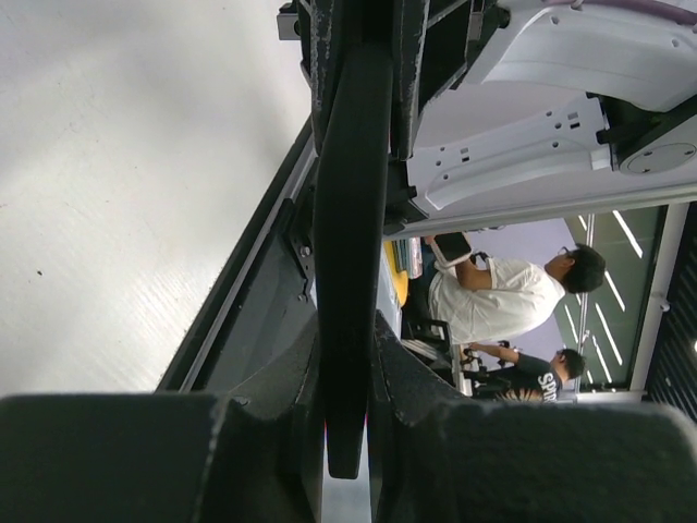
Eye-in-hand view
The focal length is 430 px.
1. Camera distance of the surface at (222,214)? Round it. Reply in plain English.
From the lens, the surface at (222,214) is about 36 cm away.
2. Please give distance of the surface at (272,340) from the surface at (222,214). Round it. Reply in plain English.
distance from the surface at (272,340) to the surface at (222,214) is roughly 13 cm
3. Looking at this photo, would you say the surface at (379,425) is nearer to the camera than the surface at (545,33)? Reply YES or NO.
YES.
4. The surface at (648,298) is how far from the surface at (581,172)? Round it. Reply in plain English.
Going straight from the surface at (581,172) to the surface at (648,298) covers 430 cm.
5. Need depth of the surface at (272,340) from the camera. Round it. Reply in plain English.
The surface at (272,340) sits 42 cm from the camera.
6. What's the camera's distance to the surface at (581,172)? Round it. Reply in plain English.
The surface at (581,172) has a depth from the camera of 84 cm.
